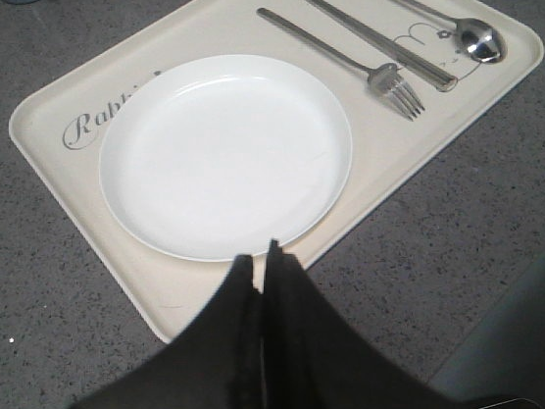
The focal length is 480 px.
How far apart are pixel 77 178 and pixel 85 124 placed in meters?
0.05

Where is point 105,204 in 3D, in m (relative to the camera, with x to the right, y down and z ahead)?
(-0.121, 0.000, 0.350)

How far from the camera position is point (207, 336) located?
0.08 m

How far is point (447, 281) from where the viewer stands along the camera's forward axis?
30.4cm

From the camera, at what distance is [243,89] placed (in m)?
0.39

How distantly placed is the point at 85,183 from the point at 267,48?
19.3 cm

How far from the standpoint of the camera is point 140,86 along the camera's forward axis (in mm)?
408

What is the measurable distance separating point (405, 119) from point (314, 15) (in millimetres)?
144

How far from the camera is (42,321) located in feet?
1.02

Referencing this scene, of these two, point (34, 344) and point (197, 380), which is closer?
point (197, 380)

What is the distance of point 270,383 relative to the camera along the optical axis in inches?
3.74

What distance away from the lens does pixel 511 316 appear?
29.2 centimetres

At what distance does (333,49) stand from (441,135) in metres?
0.12

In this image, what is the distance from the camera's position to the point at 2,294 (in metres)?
0.32

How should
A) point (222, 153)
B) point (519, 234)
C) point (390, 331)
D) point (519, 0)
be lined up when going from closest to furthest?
point (390, 331) → point (519, 234) → point (222, 153) → point (519, 0)

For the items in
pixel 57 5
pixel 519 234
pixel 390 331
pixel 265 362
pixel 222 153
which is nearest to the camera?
pixel 265 362

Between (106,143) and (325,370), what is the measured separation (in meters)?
0.32

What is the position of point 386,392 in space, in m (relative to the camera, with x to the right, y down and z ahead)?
(0.015, 0.024, 0.064)

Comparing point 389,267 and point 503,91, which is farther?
point 503,91

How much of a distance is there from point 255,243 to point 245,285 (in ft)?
0.72

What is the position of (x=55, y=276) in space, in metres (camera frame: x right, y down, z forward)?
(-0.145, 0.048, 0.325)

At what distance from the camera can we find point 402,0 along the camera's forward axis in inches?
17.26
